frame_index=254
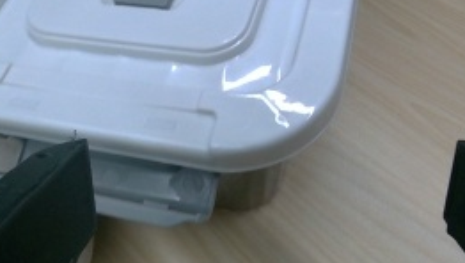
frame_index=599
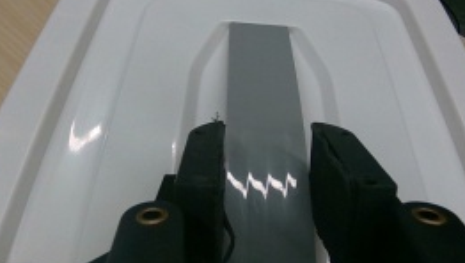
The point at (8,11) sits 14 inches from the camera.
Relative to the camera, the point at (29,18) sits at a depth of 14 inches.
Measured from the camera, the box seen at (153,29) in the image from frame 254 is 6 inches away.
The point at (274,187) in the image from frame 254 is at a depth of 9 inches.
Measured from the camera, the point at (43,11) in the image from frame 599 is 14 inches away.
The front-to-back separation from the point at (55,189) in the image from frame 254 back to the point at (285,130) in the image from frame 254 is 2 inches.
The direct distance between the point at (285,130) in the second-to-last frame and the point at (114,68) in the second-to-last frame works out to 3 inches.
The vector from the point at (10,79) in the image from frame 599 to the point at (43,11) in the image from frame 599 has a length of 3 inches.
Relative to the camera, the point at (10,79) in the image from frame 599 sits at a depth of 13 inches.
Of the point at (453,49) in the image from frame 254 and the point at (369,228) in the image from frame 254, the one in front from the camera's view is the point at (369,228) in the image from frame 254.
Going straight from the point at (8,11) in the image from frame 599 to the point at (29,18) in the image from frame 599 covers 1 inch.
